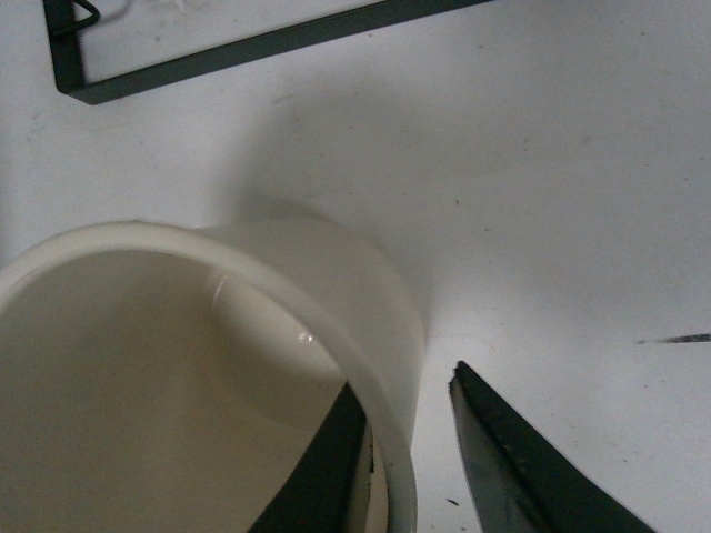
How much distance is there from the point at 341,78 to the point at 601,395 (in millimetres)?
143

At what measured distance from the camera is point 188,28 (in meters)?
0.173

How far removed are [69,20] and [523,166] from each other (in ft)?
0.624

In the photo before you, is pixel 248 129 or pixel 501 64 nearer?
pixel 501 64

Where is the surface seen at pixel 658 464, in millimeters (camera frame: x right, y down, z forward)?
(98, 63, 142)

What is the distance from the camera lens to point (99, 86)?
17.9 cm

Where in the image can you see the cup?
[167,366]

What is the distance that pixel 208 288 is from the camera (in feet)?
0.515

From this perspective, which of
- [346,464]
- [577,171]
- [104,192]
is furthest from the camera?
[104,192]

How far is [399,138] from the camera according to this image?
158 mm

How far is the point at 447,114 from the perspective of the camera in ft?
0.504

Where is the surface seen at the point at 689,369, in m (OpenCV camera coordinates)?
(0.106, 0.031, 0.139)

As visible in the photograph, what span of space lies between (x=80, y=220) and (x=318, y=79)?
12.2 cm

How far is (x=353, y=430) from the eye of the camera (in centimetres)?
7.5

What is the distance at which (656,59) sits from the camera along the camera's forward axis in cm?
13.8

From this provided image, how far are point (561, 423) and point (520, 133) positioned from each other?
0.099 meters

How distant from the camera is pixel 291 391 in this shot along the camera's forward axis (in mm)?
165

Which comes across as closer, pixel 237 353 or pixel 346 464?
pixel 346 464
